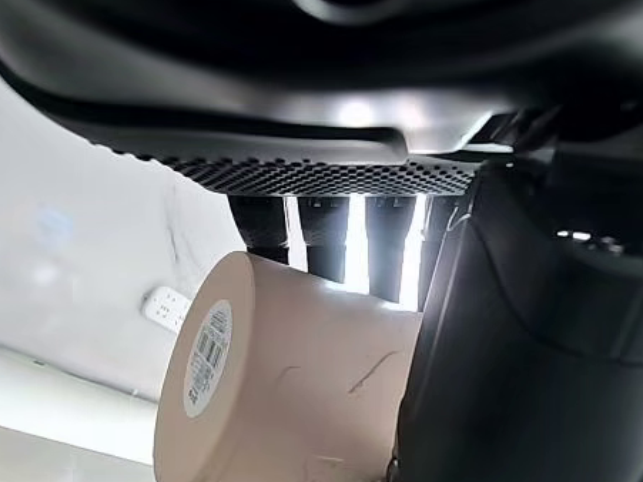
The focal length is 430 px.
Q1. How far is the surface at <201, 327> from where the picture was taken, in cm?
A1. 11.8 cm

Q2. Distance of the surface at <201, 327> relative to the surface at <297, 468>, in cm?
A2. 4.4 cm

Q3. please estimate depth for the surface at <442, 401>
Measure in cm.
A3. 7.3 cm

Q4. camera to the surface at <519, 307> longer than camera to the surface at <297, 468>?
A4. No

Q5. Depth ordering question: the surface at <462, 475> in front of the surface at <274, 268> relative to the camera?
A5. Yes

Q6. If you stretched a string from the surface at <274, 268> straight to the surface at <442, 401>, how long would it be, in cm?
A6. 5.5 cm

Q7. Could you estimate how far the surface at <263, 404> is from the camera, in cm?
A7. 9.5 cm

